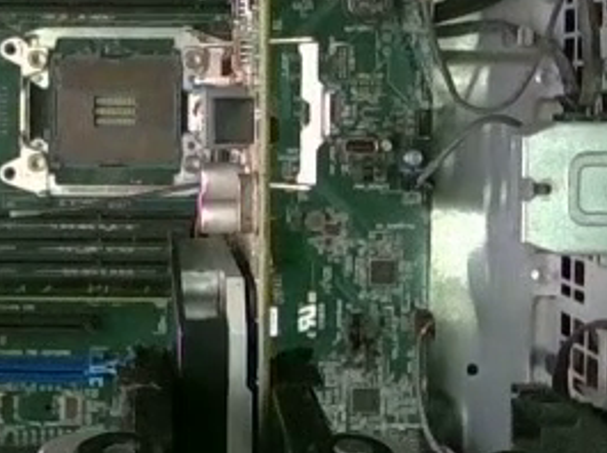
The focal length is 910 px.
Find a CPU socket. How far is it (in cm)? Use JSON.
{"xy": [113, 124], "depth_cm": 40.6}
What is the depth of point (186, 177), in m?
0.405
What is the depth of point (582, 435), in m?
0.339
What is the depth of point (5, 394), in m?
0.408
